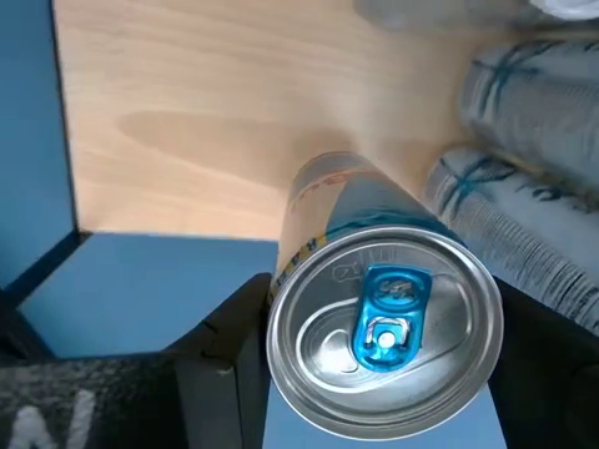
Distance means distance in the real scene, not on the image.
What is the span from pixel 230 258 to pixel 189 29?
0.438ft

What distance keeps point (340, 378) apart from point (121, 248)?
0.667 feet

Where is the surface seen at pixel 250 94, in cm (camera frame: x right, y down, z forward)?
(-2.6, -7.1, 22.2)

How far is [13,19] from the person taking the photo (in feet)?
0.67

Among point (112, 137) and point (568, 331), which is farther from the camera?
point (112, 137)

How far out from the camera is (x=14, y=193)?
232 mm

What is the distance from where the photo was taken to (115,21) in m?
0.20

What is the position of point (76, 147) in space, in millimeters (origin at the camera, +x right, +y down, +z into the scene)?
(-116, -40, 224)

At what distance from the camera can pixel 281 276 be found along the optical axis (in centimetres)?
8.4

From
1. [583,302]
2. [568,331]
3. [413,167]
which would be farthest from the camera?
[413,167]

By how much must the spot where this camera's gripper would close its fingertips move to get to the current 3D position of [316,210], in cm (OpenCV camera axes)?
(-1.8, -2.3, 0.3)

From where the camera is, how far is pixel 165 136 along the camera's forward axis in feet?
0.75

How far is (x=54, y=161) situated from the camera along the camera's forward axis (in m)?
0.23

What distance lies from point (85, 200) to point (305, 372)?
19.7cm

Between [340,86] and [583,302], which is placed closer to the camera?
[583,302]

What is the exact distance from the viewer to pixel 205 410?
0.187ft

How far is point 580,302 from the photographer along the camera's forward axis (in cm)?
10.9

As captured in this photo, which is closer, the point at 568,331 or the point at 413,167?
the point at 568,331

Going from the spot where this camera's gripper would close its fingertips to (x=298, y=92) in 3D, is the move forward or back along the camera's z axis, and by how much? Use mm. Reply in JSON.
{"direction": "forward", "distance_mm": 116}

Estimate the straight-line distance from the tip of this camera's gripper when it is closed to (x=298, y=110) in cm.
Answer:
14.7

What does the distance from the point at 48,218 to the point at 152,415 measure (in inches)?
9.11

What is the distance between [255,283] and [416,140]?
0.560ft

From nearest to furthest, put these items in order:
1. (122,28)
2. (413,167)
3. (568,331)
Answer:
1. (568,331)
2. (122,28)
3. (413,167)

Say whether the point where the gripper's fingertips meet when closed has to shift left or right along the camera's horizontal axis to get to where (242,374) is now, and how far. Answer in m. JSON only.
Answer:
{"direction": "left", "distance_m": 0.033}

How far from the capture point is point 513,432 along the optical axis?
0.08 meters

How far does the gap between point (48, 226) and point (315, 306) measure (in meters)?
0.21

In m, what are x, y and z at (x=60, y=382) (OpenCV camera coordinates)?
(-0.021, 0.014, 0.038)
